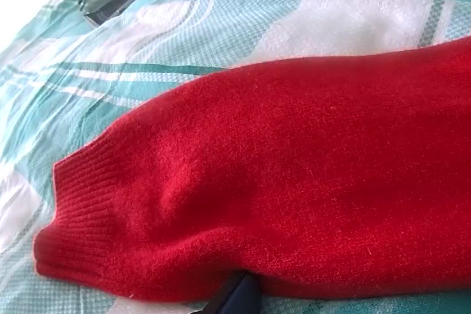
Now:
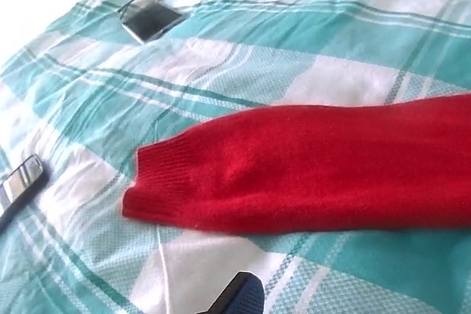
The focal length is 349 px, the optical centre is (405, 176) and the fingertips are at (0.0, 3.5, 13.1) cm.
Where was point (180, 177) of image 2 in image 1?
[103, 206]
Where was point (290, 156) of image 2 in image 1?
[259, 159]
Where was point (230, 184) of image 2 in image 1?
[170, 215]
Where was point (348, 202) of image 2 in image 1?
[378, 247]
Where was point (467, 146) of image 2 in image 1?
out of view
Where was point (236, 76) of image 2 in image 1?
[187, 37]
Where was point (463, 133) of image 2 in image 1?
out of view
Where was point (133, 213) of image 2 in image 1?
[47, 270]
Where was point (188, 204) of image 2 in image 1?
[115, 254]
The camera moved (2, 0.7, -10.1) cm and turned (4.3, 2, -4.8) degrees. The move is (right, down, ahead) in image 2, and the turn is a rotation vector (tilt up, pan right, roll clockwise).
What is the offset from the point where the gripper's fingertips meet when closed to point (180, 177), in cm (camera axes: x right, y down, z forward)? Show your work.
Match in image 1: (103, 206)
Lens distortion: too large to triangulate
Depth: about 20.1 cm
Right of the camera: about -15.3 cm
Down from the camera: about 0.1 cm
Offset = (right, down, depth) - fingertips = (-15.3, 0.1, 20.1) - (0.0, 3.5, 13.1) = (-15.3, -3.4, 7.0) cm
Between the fingers? no
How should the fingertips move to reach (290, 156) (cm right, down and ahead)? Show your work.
Match in image 1: (259, 159)
Lens distortion: small
With the camera's turn undone = (259, 159) rotated by (-4.3, -2, 4.8) degrees = (246, 172)
Shift in x = 246 - 290 = -44 px
Pixels from centre = 246 - 405 = -159 px
Depth = (focal length * move right - pixels from centre * move ahead) / shift = (349 * 2 - (-159) * (-10.1)) / (-44) = (698 - 1605.9) / (-44) = -907.9 / (-44) = 20.6 cm
Right of the camera: about -7.1 cm
Down from the camera: about -1.2 cm
Offset = (right, down, depth) - fingertips = (-7.1, -1.2, 20.6) - (0.0, 3.5, 13.1) = (-7.1, -4.7, 7.5) cm
Between the fingers? no
